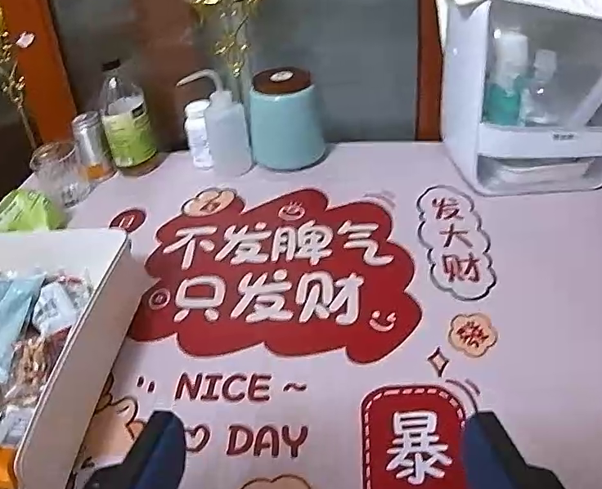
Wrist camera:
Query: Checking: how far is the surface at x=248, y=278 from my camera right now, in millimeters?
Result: 573 mm.
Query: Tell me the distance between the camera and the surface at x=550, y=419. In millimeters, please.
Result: 389 mm.
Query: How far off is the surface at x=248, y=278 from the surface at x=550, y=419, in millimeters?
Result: 358 mm.
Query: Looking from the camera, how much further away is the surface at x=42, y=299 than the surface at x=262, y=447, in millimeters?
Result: 88 mm.
